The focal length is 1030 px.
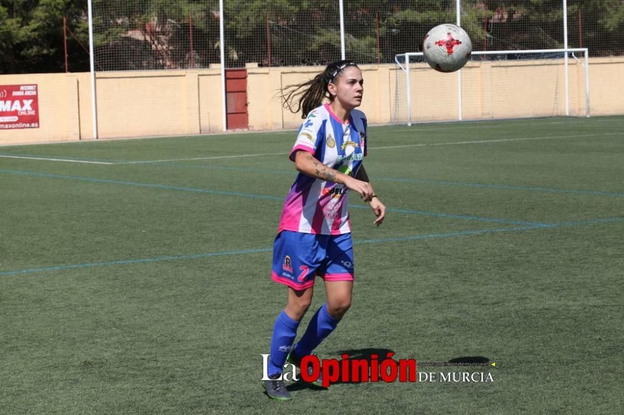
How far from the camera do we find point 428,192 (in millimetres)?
15273

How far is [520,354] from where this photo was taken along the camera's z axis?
609cm

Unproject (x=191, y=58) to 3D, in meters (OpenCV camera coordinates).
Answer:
(-4.56, -5.65, 39.25)

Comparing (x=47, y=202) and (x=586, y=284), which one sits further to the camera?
(x=47, y=202)

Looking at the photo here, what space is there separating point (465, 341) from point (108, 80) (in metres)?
31.7

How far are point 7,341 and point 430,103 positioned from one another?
36.8 meters

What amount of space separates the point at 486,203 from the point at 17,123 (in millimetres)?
24612

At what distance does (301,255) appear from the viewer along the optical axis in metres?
5.33

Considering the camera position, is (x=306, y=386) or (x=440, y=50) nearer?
(x=306, y=386)

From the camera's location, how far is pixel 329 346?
6.38 meters

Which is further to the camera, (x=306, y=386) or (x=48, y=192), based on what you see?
(x=48, y=192)

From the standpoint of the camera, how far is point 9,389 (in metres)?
5.56

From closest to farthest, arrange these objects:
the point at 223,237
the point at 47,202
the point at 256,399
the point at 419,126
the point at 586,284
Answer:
the point at 256,399 → the point at 586,284 → the point at 223,237 → the point at 47,202 → the point at 419,126

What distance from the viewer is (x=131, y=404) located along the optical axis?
5.25 meters

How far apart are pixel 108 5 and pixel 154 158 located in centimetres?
1623

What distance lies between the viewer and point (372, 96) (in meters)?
42.0

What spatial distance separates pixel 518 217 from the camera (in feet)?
40.3

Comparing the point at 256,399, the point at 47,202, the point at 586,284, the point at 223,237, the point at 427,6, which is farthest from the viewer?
the point at 427,6

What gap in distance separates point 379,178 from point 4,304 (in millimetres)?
10685

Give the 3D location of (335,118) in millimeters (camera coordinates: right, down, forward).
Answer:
(123, -469, 5457)

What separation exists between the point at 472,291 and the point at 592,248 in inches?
92.8

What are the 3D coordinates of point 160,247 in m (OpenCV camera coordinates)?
(-1.54, 0.40, 10.52)

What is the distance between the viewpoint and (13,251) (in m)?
10.4
